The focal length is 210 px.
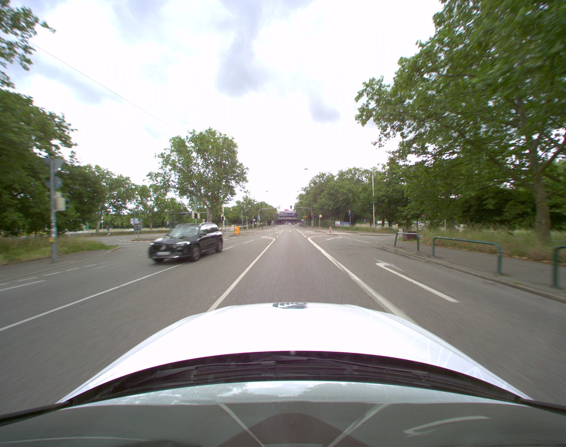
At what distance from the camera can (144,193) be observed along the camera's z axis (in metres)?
53.7

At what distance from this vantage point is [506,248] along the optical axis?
29.2ft

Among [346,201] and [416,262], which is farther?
[346,201]

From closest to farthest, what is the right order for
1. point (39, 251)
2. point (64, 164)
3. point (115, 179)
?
point (64, 164) → point (39, 251) → point (115, 179)

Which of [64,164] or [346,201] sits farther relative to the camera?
[346,201]

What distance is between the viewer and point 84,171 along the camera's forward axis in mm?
17996

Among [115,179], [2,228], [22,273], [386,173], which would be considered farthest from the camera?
[115,179]

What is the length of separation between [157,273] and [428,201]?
1798 centimetres

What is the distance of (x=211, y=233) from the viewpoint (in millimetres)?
10547

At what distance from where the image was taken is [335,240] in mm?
18301

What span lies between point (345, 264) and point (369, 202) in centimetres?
4183

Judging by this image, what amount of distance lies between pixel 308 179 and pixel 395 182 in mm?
35864

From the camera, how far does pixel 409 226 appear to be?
39704mm

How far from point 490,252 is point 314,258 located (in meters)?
7.67

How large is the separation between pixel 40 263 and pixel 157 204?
2025 inches

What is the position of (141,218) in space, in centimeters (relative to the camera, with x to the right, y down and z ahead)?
(-3917, -103, 5711)

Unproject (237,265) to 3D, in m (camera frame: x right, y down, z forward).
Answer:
(-1.86, 1.57, 7.90)

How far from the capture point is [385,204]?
41891 mm

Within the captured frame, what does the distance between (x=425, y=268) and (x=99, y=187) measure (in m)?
24.6

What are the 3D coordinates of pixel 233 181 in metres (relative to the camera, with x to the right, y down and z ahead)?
(-9.51, -7.16, 38.01)

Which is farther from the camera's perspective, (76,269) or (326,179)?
(326,179)

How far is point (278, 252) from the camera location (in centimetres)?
1115

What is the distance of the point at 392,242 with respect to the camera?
50.2ft
